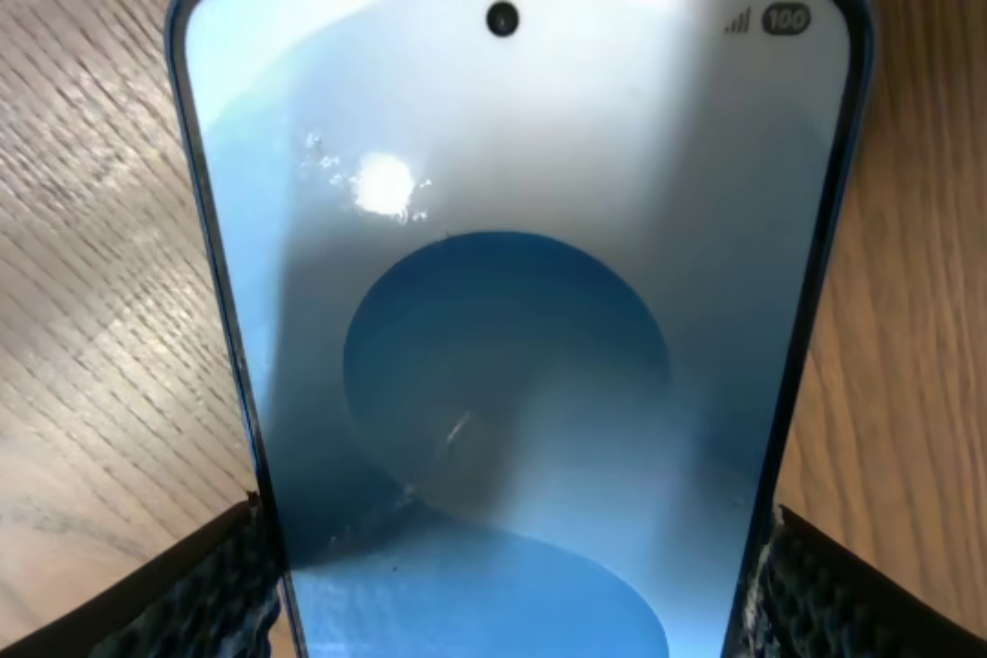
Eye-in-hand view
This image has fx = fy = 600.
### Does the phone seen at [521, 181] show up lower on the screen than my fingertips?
no

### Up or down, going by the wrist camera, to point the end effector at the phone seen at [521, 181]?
up

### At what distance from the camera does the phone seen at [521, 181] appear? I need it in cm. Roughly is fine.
7 cm

